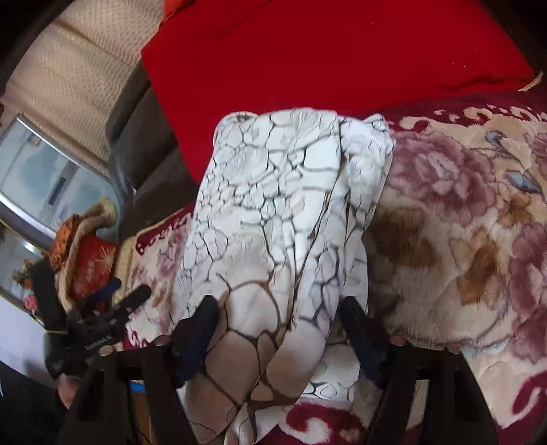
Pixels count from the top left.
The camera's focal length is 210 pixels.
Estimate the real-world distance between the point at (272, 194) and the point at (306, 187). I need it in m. 0.033
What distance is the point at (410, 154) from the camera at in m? 0.178
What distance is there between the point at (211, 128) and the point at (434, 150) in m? 0.414
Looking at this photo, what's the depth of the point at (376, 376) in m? 0.063
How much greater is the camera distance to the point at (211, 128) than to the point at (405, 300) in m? 0.271
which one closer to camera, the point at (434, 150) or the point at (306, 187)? point at (306, 187)
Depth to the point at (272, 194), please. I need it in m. 0.168
